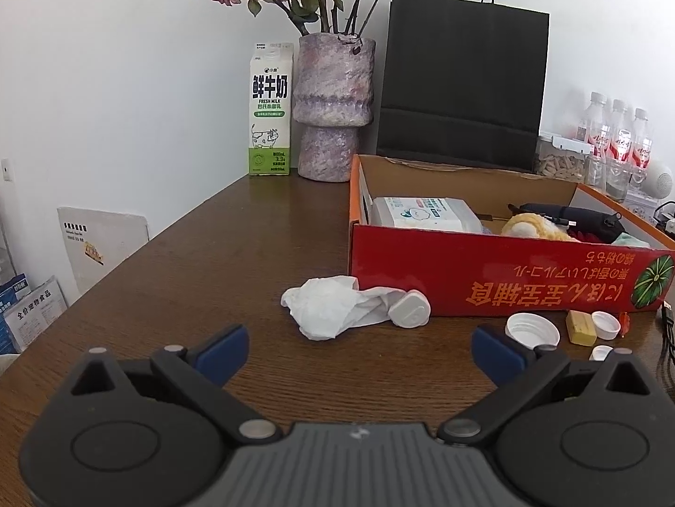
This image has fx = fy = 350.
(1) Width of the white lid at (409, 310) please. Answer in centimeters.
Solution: Around 2.9 cm
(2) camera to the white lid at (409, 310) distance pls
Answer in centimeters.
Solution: Around 23.7 cm
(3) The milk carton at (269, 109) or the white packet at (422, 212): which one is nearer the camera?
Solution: The white packet
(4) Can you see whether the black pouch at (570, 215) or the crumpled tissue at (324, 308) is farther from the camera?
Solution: The black pouch
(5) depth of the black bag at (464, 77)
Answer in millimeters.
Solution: Around 483 mm
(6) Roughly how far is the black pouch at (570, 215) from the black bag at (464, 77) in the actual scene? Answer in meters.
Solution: Around 0.273 m
